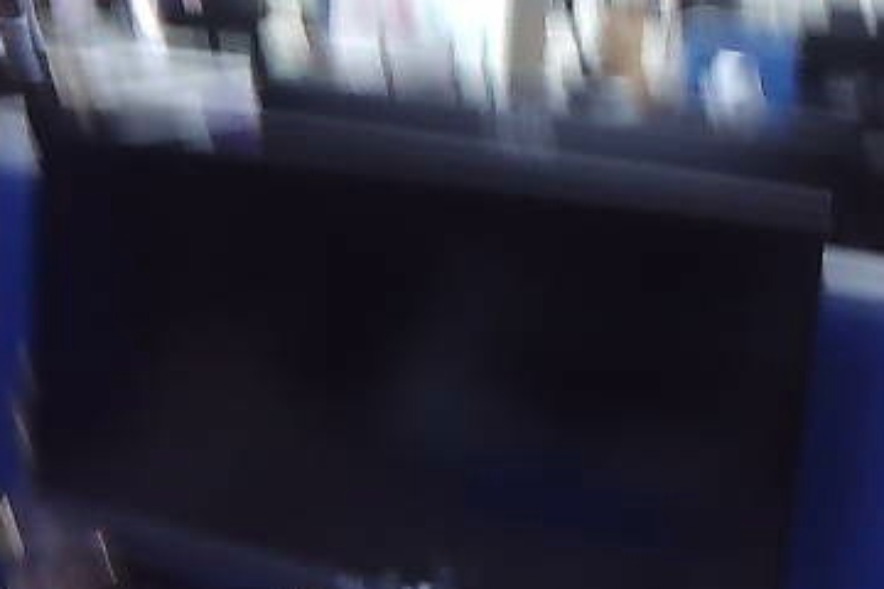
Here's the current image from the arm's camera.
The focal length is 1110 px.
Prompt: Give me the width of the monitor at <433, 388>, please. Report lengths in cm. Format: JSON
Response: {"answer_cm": 33.0}

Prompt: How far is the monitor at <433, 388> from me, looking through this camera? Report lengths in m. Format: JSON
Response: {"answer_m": 0.798}

